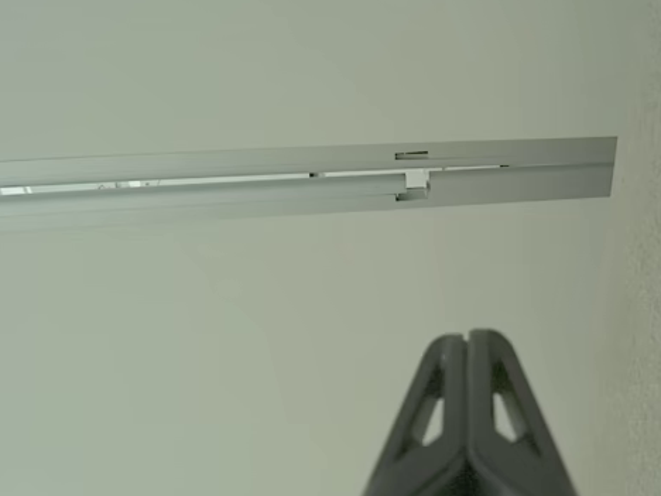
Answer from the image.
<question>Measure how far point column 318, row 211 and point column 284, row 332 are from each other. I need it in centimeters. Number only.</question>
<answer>16.6</answer>
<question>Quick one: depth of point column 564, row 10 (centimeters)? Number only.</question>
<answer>65.2</answer>
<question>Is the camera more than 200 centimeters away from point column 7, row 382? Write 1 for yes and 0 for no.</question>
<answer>0</answer>
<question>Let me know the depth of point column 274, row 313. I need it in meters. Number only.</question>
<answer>0.817</answer>
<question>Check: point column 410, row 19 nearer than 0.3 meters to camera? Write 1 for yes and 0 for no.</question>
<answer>0</answer>
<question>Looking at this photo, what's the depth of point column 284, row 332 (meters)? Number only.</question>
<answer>0.830</answer>
